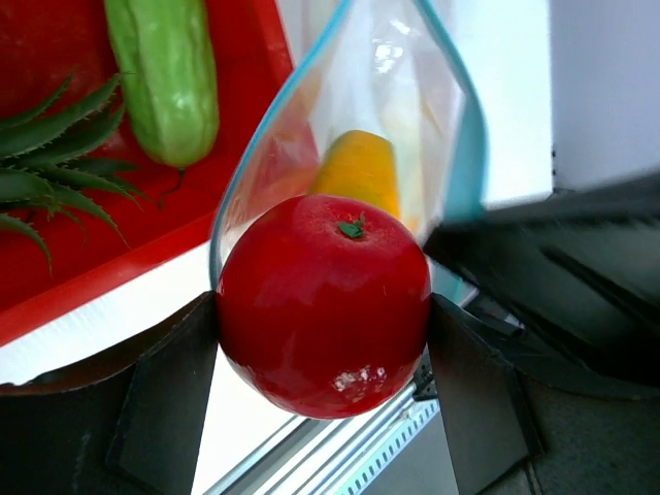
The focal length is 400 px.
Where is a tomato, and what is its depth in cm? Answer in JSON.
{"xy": [323, 304], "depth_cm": 11.3}
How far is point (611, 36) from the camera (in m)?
0.496
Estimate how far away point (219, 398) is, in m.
0.320
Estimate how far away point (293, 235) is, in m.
0.121
